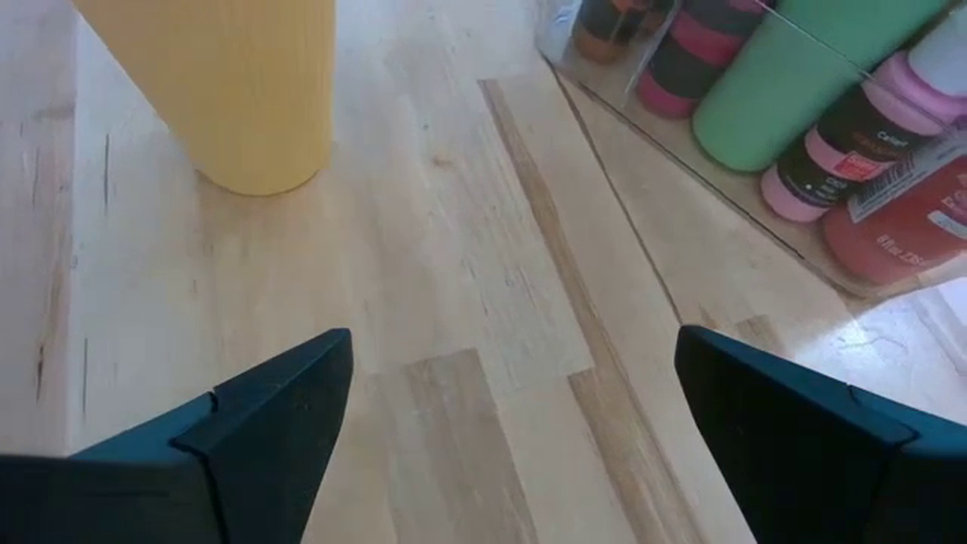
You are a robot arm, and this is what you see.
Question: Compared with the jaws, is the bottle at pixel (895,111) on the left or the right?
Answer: right

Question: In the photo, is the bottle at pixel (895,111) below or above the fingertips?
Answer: above

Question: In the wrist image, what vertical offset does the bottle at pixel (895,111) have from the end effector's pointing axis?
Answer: up: 47mm

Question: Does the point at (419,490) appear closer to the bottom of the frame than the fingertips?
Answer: yes

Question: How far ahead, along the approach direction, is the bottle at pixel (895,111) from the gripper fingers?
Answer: 98mm

